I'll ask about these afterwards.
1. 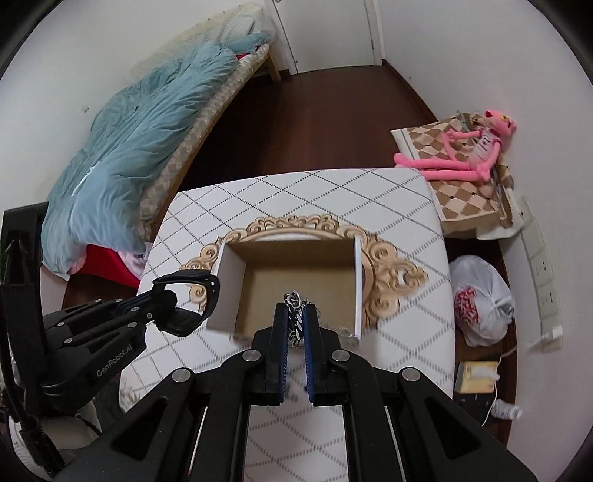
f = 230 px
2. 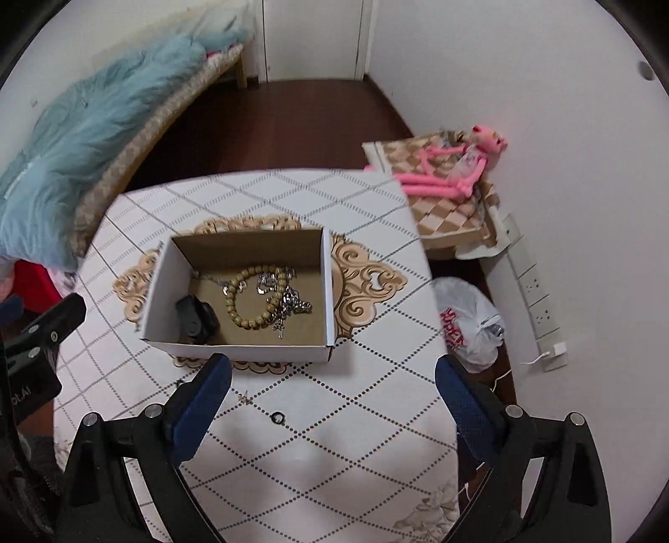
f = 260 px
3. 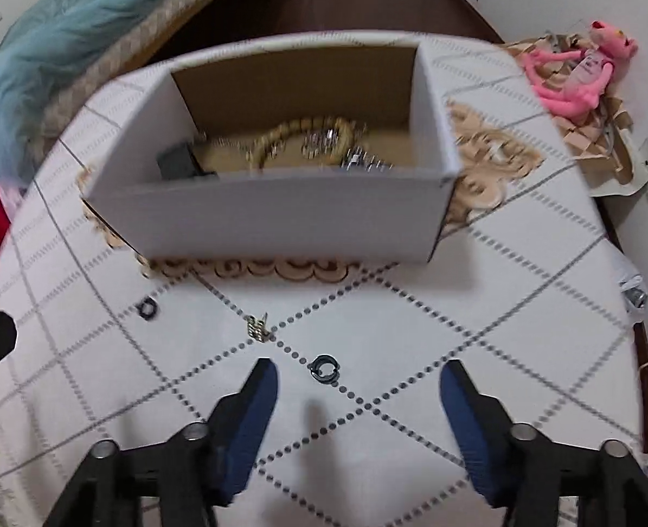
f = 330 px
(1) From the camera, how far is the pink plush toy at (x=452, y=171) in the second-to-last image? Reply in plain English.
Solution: That's 27.3 inches.
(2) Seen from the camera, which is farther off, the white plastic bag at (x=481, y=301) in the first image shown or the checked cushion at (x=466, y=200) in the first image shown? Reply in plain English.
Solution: Farther: the checked cushion
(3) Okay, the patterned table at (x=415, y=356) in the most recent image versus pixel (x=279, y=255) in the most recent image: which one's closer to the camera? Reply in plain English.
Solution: The patterned table at (x=415, y=356) in the most recent image, by the look of it.
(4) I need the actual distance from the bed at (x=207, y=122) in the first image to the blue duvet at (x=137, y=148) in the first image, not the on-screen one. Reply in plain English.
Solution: It comes to 14.6 inches.
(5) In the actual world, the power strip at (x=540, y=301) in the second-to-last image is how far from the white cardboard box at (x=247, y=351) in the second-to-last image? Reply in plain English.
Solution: The distance is about 26.7 inches.
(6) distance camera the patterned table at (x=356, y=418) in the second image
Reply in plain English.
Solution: The depth is 9.3 inches.
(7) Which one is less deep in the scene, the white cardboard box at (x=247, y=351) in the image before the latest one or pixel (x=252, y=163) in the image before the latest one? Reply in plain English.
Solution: The white cardboard box at (x=247, y=351) in the image before the latest one, by the look of it.
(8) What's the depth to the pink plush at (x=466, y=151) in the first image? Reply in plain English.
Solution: Close to 23.5 inches.
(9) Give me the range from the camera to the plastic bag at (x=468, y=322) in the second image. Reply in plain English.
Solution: That's 22.7 inches.
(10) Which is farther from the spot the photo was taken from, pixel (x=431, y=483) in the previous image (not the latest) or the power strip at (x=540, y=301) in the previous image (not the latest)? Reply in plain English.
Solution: Farther: the power strip at (x=540, y=301) in the previous image (not the latest)
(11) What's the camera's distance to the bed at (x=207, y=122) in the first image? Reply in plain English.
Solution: I'd estimate 30.9 inches.
